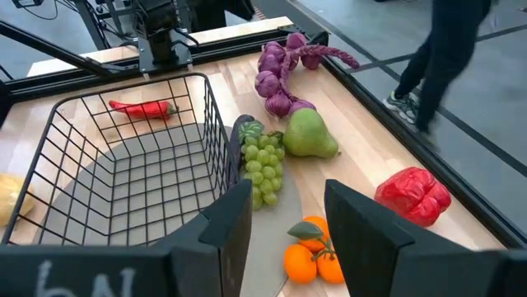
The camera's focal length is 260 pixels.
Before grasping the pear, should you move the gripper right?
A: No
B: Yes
B
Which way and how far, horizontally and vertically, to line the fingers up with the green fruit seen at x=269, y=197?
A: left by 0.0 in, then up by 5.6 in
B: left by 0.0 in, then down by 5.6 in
B
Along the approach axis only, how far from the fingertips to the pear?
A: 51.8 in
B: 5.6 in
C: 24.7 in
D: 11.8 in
D
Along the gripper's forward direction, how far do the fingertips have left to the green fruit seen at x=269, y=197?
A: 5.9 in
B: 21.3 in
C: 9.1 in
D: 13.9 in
C
